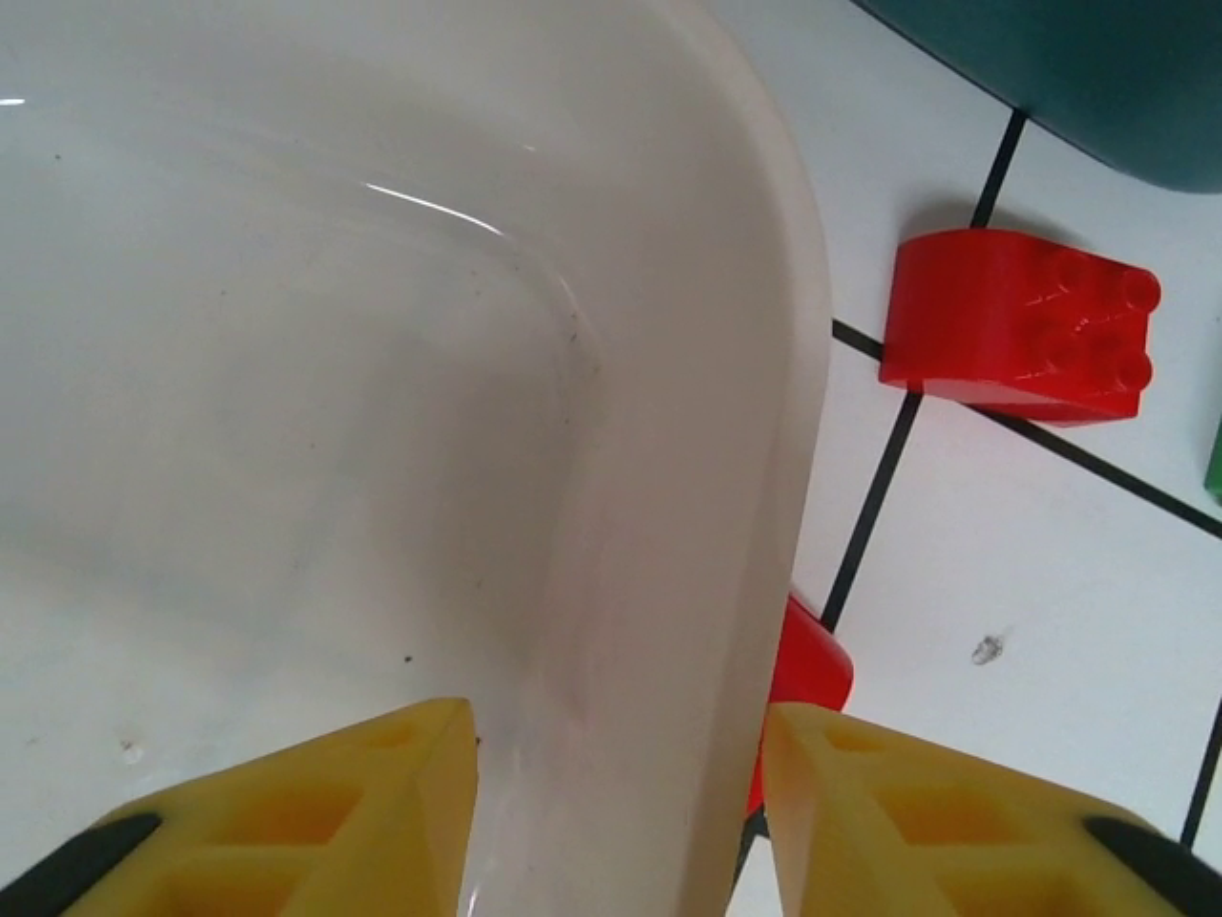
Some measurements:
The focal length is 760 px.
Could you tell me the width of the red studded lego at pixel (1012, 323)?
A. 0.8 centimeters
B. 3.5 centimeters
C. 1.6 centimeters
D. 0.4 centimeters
B.
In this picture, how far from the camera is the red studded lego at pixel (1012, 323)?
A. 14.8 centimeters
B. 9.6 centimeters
A.
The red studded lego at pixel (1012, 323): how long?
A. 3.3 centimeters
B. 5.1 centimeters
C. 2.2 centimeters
B.
